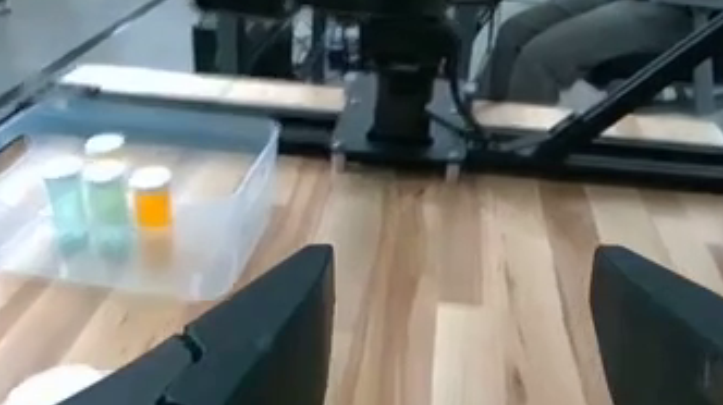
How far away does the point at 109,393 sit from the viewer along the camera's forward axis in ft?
0.215

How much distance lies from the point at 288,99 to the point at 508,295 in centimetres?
38.2

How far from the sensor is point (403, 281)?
53.3 centimetres

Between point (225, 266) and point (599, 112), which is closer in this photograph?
point (225, 266)

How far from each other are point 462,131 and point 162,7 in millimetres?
3601

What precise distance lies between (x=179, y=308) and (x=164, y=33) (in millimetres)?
3312

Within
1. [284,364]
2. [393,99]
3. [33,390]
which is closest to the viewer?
[284,364]

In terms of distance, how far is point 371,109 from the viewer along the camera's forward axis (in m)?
0.741

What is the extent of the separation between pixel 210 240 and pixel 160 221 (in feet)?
0.180

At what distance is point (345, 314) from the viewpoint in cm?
49.9

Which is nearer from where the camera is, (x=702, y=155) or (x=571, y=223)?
(x=571, y=223)

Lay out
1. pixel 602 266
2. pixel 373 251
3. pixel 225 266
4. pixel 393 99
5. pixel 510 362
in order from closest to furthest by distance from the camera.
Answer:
pixel 602 266
pixel 510 362
pixel 225 266
pixel 373 251
pixel 393 99

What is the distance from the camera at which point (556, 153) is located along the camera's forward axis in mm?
680

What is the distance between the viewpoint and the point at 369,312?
0.502 m

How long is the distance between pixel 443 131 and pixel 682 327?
0.633m

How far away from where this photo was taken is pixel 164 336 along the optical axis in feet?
1.563

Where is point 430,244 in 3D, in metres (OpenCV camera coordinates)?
(0.057, 0.034, 0.578)

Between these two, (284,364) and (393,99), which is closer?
(284,364)

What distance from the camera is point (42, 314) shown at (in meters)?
0.490

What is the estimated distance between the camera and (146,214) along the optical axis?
0.524 m

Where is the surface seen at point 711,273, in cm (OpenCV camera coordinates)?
(28.4, 5.7, 55.5)

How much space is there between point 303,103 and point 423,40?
21.4 cm

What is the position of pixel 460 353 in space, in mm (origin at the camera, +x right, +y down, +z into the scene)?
(66, 99, 469)
